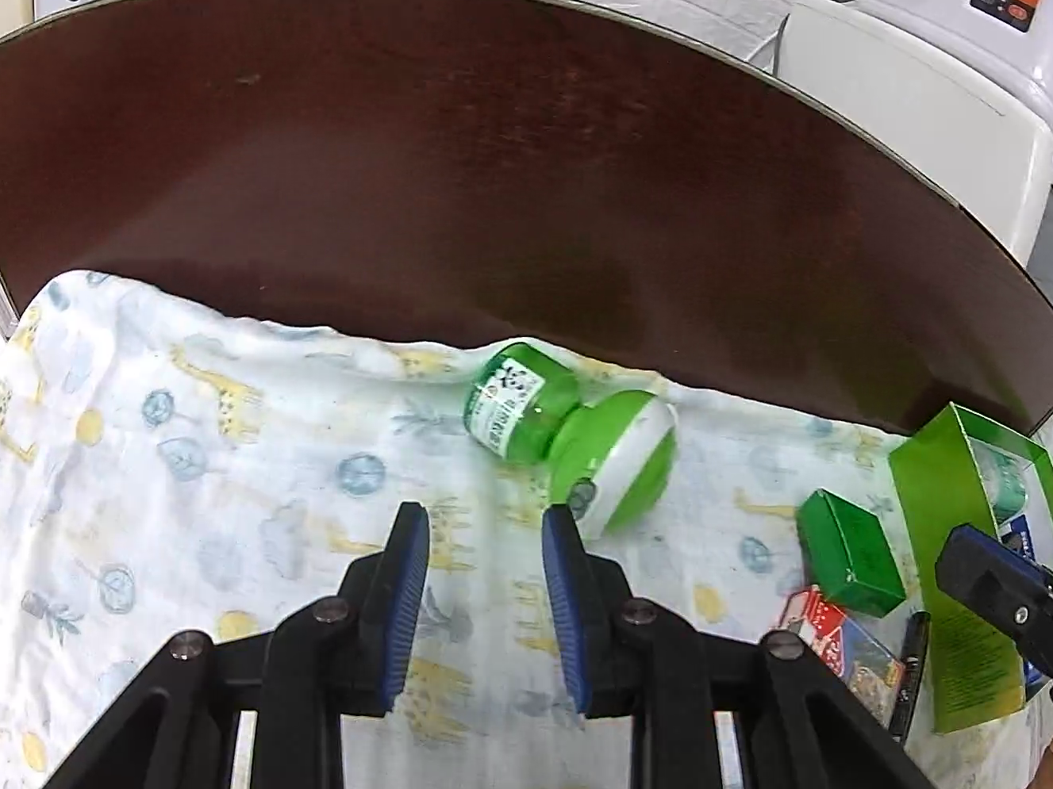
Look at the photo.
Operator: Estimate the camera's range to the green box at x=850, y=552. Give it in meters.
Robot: Approximately 0.170 meters.
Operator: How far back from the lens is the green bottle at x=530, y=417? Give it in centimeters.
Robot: Close to 17.5 centimeters.
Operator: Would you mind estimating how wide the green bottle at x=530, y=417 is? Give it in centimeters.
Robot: Around 3.6 centimeters, I'd say.
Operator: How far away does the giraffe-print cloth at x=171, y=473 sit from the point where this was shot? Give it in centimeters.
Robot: About 16.9 centimeters from the camera.
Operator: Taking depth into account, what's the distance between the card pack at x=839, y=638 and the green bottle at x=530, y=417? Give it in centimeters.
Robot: Roughly 17.9 centimeters.
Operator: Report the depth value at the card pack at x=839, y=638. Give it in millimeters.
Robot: Somewhere near 158 millimeters.
